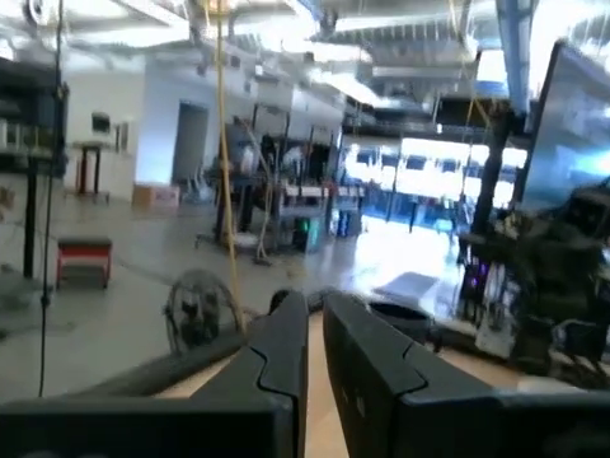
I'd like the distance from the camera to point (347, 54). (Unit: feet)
16.8
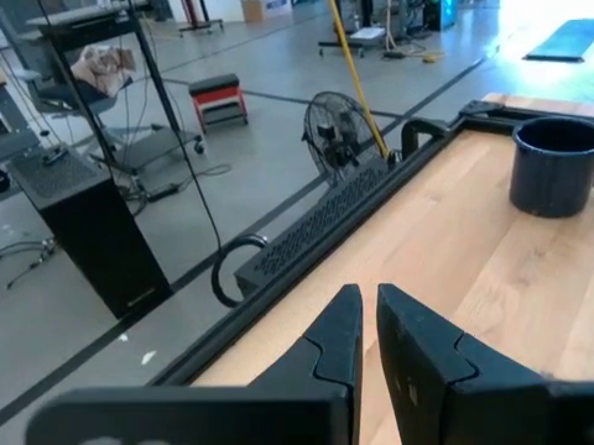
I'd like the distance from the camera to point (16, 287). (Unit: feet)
7.0
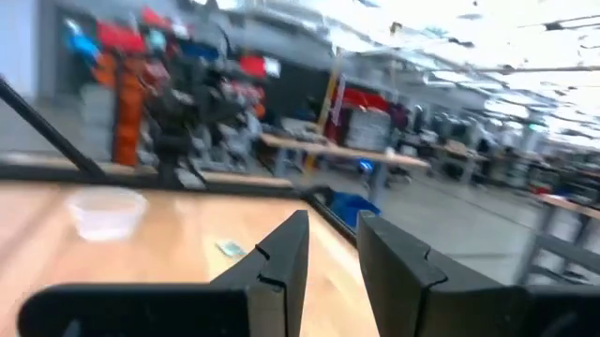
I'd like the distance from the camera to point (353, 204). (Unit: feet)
10.1
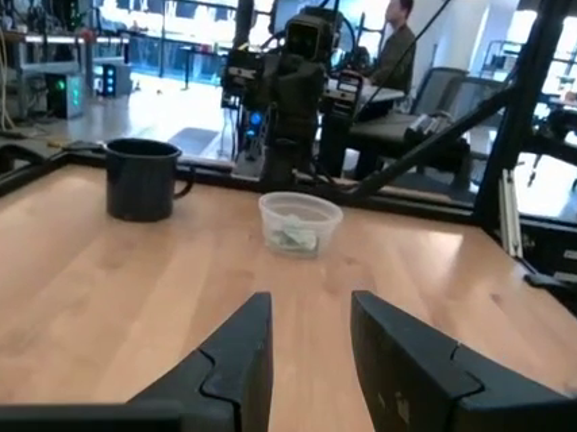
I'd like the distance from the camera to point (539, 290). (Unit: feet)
1.9
